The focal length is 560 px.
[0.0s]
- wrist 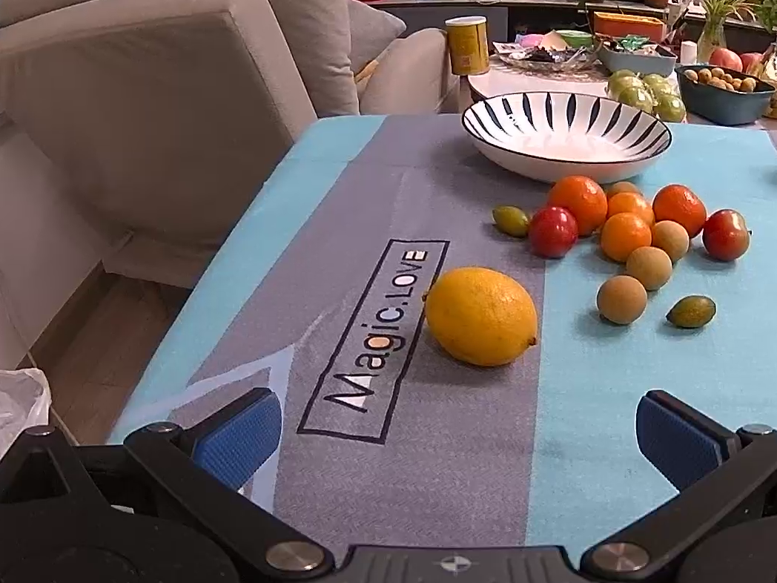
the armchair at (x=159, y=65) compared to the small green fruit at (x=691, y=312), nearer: The small green fruit.
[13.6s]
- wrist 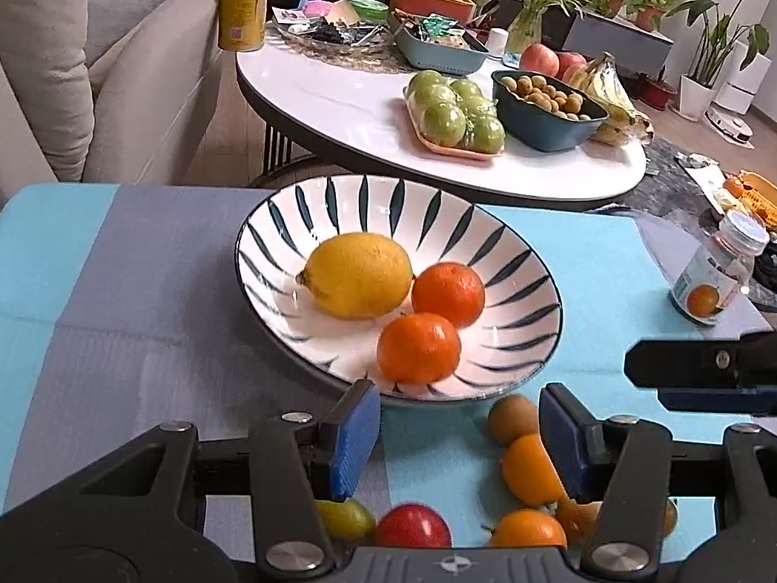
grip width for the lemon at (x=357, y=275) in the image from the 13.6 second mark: 6 cm.
